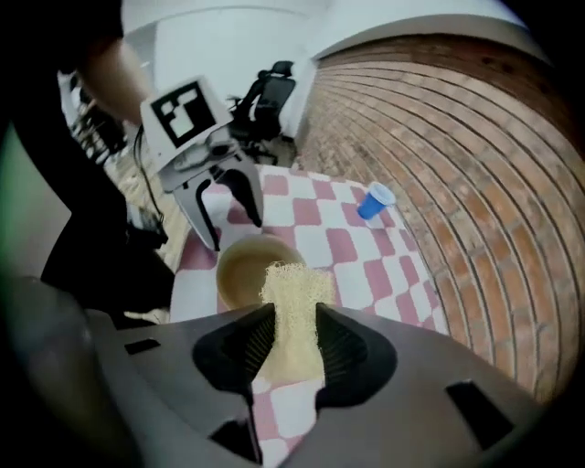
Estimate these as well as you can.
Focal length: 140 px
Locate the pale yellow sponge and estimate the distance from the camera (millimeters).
(292, 306), 110 mm

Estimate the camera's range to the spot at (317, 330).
about 98 mm

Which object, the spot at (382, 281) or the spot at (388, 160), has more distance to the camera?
the spot at (388, 160)

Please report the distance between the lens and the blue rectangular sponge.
not in this picture

